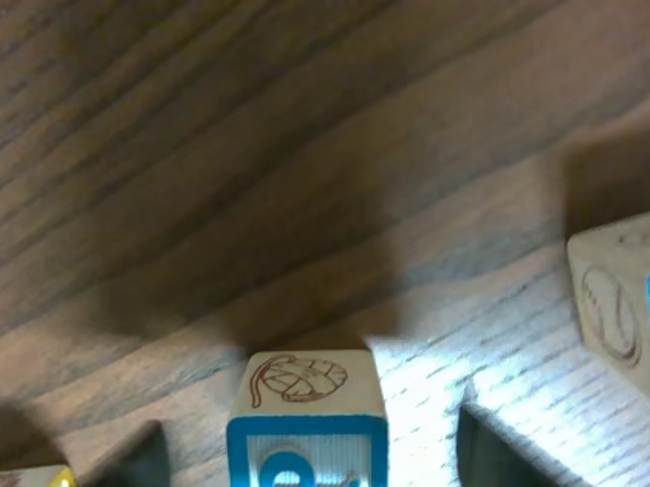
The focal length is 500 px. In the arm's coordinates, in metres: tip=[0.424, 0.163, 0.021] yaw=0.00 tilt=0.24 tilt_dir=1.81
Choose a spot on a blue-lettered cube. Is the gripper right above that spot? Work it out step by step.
Blue-lettered cube: at (305, 433)
Spot straight below the gripper: (302, 459)
Gap right in the picture ~ 0.001 m
Gap up in the picture ~ 0.007 m
Picture right, in the arm's axes = (cos(yaw), sin(yaw)) = (cos(0.00), sin(0.00)) = (1.000, 0.000)
Picture up, in the arm's axes = (-sin(yaw), cos(yaw)) = (0.000, 1.000)
Move = gap right * picture right + gap up * picture up = 0.001 * (1.000, 0.000) + 0.007 * (0.000, 1.000) = (0.001, 0.007) m
Goal = tip + move = (0.424, 0.163) + (0.001, 0.007) = (0.425, 0.170) m
Length of the move = sqrt(0.001**2 + 0.007**2) = 0.007 m
Lined up (within 0.02 m)? 0.007 < 0.02, so yes
